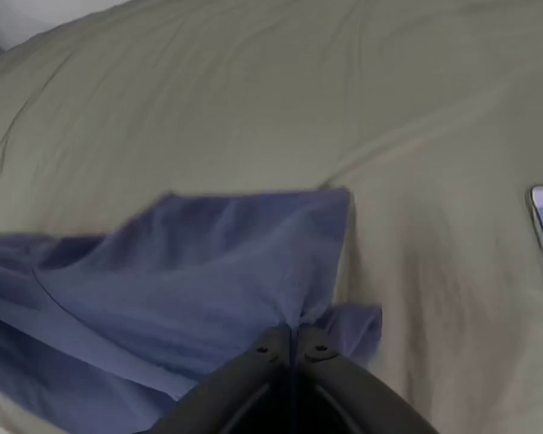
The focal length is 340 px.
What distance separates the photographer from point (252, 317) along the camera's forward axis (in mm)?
199

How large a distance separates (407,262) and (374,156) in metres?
0.107

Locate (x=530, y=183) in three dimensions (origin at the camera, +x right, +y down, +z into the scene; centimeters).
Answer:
(22.2, -2.5, 23.5)

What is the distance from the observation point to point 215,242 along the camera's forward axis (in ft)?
0.831

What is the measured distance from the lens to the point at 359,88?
34.9 cm

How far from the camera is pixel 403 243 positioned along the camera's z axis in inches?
9.46

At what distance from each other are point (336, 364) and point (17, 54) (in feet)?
4.848

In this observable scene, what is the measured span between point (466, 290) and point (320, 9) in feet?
1.632

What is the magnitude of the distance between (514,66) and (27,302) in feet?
1.852

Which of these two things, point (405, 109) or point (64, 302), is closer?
point (64, 302)

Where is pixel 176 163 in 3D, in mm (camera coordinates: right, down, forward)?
(-101, -55, 346)

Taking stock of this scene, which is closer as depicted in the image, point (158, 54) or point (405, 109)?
point (405, 109)

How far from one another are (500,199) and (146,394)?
307 millimetres

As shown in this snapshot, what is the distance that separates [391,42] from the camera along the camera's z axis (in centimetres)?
38.8

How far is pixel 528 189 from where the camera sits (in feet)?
0.767

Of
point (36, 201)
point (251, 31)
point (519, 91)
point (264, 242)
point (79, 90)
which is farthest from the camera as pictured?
point (79, 90)

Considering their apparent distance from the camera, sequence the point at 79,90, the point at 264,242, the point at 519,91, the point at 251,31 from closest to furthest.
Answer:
the point at 264,242, the point at 519,91, the point at 251,31, the point at 79,90

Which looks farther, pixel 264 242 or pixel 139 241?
pixel 139 241

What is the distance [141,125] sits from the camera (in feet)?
1.325

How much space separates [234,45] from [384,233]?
389 mm

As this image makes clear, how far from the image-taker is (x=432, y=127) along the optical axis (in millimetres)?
293

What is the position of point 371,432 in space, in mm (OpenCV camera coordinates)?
(20, 45, 60)

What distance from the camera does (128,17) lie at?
751mm
